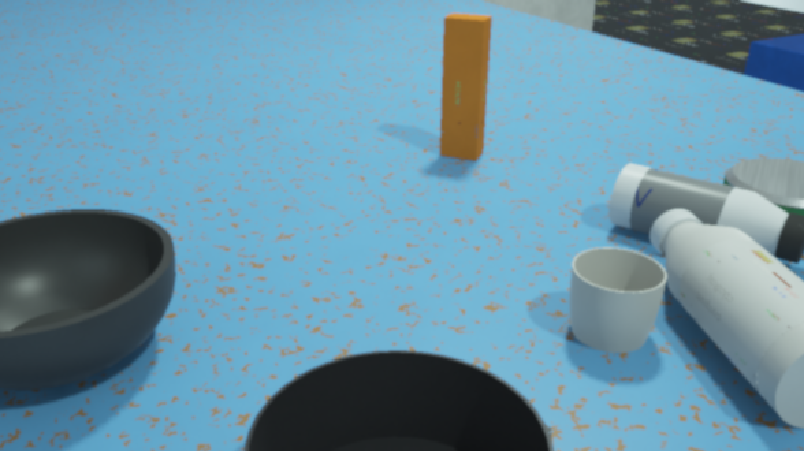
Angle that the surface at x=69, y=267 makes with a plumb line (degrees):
34
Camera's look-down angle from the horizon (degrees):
26
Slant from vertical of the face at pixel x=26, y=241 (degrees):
8
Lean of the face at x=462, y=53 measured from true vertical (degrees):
0
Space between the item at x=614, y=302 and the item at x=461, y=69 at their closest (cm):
23.6
